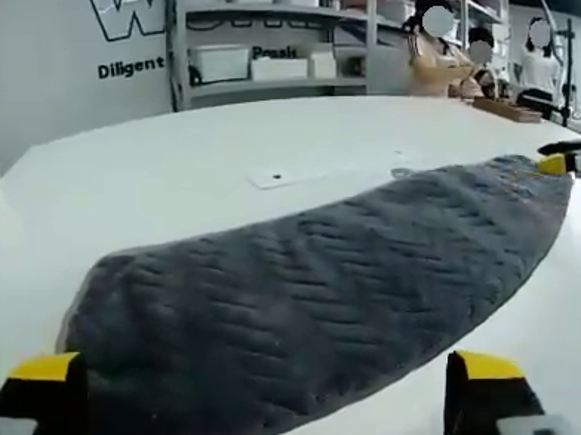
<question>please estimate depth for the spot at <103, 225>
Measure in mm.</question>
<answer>285 mm.</answer>
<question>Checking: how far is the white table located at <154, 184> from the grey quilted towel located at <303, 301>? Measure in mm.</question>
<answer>276 mm.</answer>
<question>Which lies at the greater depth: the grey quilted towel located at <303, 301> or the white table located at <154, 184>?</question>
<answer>The white table.</answer>
